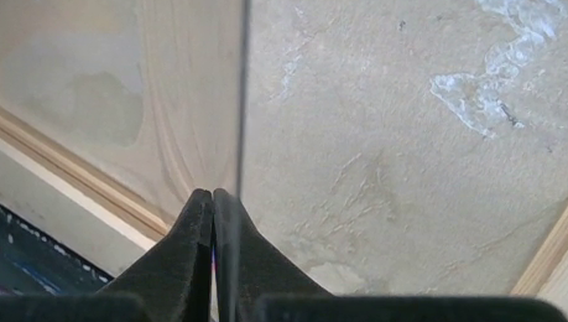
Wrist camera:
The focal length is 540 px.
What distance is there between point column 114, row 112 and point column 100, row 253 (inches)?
roughly 5.9 inches
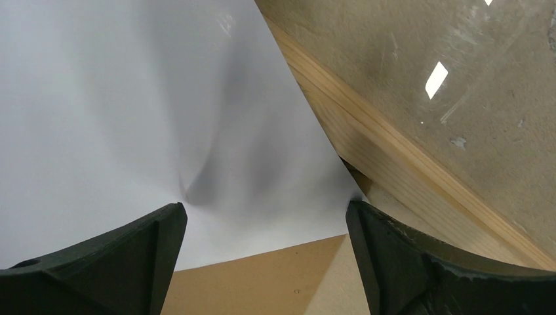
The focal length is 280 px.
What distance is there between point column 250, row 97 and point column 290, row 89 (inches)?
roughly 0.8 inches
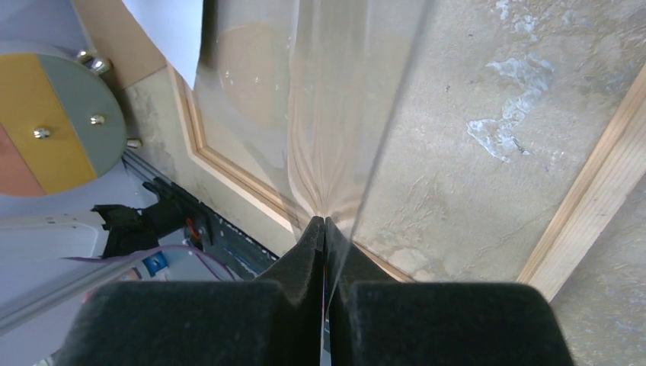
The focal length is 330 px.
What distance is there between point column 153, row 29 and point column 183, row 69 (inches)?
roughly 2.5 inches
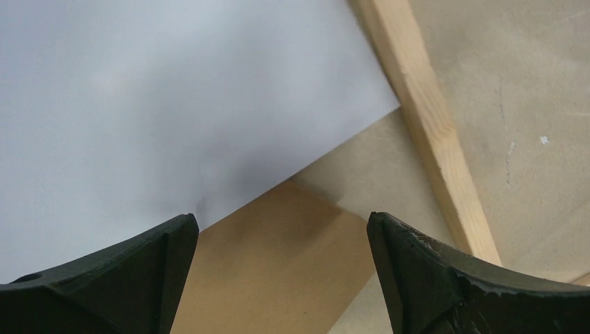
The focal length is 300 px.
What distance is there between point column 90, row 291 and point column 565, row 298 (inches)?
roughly 3.8 inches
